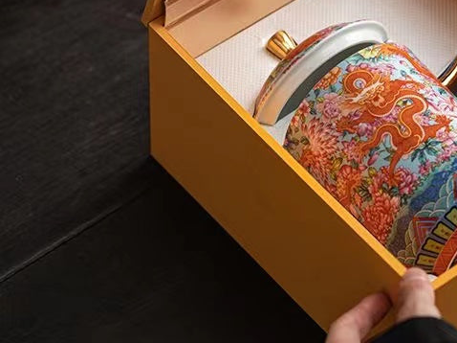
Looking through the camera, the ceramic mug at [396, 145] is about 40.7 inches away.
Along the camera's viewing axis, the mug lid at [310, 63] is 42.4 inches out.
